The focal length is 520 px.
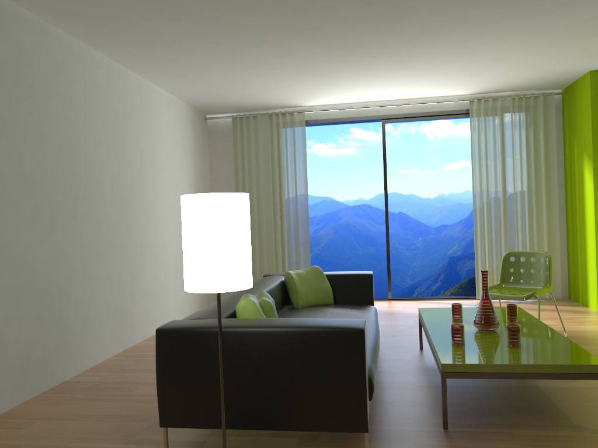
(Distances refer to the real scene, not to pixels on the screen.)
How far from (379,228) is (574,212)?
6.90 metres

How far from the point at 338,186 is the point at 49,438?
1078 centimetres

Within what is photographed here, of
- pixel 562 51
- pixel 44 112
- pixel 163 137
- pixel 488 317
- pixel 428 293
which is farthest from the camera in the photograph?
pixel 428 293

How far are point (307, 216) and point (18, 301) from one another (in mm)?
4091

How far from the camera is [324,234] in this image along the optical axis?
13.1m

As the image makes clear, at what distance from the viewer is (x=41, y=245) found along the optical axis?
362 cm

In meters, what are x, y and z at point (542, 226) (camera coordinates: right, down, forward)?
(3.05, 0.03, 6.49)

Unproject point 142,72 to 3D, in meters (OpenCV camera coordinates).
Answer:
(-1.54, -1.49, 5.10)

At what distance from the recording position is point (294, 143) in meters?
6.96

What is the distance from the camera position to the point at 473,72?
555cm

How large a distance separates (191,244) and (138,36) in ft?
8.93

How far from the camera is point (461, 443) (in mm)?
2531

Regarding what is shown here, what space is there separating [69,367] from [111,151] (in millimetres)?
1868

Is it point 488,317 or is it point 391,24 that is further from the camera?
point 391,24

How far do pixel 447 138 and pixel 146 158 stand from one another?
9117 millimetres

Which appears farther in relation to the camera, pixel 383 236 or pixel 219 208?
pixel 383 236

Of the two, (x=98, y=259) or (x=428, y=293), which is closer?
(x=98, y=259)

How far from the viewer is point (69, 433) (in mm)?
2837

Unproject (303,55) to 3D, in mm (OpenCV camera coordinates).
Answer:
(46, -1549, 4762)

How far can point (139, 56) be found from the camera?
15.2 ft

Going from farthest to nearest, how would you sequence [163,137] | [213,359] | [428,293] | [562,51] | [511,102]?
[428,293], [511,102], [163,137], [562,51], [213,359]

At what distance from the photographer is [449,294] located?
1272 cm

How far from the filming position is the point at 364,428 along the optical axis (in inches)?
92.5
